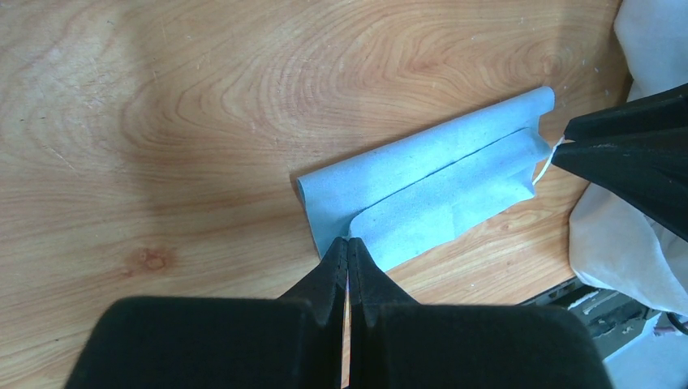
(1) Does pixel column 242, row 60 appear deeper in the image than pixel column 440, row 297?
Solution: No.
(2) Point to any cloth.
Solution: column 430, row 195
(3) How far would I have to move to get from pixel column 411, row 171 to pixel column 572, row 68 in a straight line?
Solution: 11 cm.
